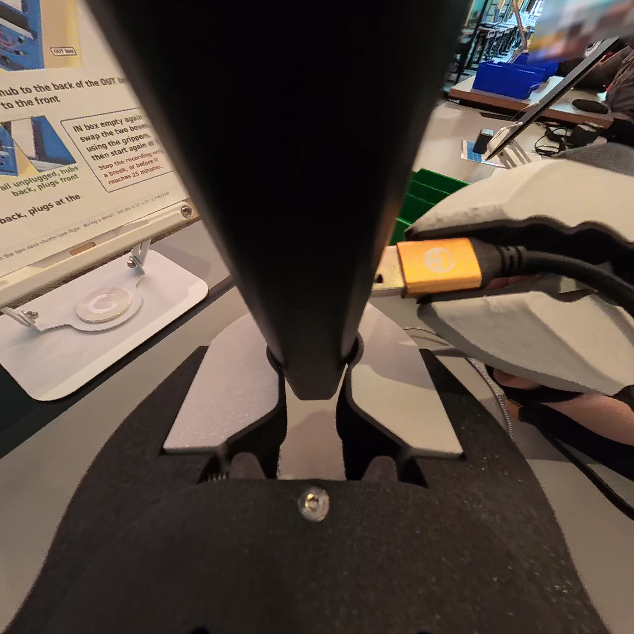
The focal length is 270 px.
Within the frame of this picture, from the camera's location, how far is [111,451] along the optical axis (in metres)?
0.06

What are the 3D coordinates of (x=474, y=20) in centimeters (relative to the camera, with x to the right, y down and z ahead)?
(248.7, -467.8, 420.3)

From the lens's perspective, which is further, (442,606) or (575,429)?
(575,429)

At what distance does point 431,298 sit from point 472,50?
6747mm

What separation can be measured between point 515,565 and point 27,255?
1.022 ft

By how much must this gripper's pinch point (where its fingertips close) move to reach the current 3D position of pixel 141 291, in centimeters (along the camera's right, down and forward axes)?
(-25.0, -2.9, 23.7)

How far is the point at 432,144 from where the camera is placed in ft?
3.29

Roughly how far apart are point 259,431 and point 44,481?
30.6 centimetres

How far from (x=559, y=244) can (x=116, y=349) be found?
1.309ft

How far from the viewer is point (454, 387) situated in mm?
79

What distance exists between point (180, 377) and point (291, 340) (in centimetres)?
3.7

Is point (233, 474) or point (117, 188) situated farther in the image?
point (117, 188)

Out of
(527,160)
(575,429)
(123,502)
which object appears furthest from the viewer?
(527,160)

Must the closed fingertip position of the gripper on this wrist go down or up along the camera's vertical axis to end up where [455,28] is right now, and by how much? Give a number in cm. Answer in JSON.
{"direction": "up", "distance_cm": 1.9}

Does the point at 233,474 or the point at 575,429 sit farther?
the point at 575,429

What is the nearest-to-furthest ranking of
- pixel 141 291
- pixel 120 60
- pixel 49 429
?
1. pixel 120 60
2. pixel 49 429
3. pixel 141 291

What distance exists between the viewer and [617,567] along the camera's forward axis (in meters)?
0.23

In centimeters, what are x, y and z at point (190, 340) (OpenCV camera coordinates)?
(-16.2, 3.0, 34.1)

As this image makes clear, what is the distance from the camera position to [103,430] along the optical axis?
0.874ft

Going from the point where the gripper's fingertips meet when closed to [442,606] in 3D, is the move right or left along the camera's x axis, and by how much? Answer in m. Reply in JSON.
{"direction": "right", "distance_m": 0.019}

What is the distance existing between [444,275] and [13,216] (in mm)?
292

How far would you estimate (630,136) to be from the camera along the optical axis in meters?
1.33

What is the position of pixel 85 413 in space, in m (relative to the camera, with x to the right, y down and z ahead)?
(-0.239, 0.100, 0.274)

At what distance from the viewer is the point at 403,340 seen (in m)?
0.10

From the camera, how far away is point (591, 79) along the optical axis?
5.216 feet

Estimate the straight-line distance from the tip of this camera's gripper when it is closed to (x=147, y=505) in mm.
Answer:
107

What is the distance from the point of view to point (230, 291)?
1.315ft
